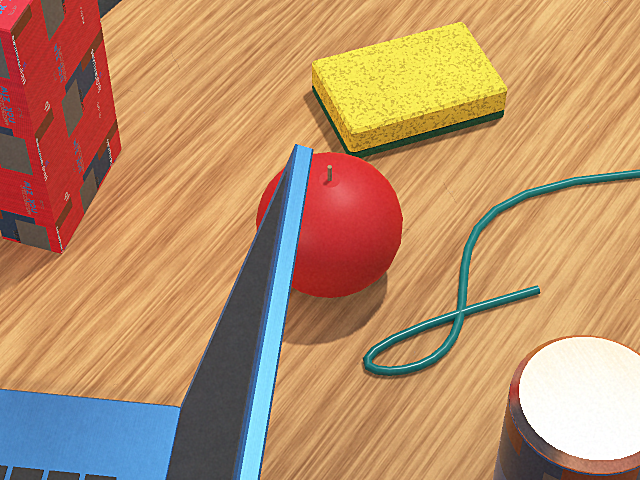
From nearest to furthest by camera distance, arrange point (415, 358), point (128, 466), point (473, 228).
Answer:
point (128, 466) < point (415, 358) < point (473, 228)

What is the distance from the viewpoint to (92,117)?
815 millimetres

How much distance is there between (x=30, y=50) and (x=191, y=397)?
196 millimetres

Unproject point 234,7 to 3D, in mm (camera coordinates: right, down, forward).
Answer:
(-59, -161, 960)

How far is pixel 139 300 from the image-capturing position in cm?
79.9

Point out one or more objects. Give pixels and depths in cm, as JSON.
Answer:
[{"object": "sponge", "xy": [408, 90], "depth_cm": 87.0}]

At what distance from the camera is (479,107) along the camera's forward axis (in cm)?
87.4

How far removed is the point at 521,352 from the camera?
30.52 inches

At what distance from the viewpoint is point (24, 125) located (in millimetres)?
739

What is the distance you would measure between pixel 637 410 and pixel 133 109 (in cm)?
41.3

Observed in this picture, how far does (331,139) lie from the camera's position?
2.887ft

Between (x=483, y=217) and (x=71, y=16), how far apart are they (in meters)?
0.268

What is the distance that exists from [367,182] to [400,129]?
0.365ft

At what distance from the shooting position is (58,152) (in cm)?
77.9

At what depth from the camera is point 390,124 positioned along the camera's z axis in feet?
2.805

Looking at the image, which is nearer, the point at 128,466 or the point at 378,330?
the point at 128,466

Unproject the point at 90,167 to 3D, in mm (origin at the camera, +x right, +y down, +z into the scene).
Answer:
(-137, -43, 831)

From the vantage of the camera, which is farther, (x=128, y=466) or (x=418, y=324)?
(x=418, y=324)
